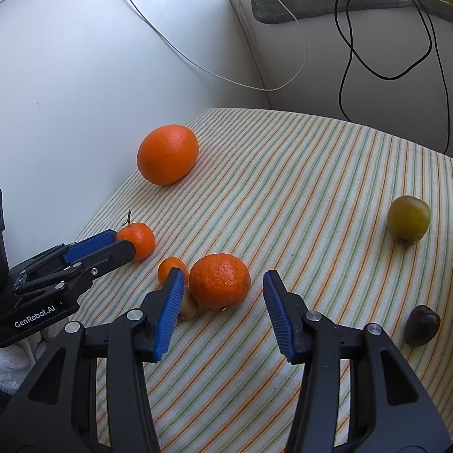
Input: Looking at the small orange fruit located at [218, 279], how wide is it?
Output: ~3.6cm
Input: Compute the depth of the small orange fruit located at [218, 279] in camera coordinates.
Output: ~11.6cm
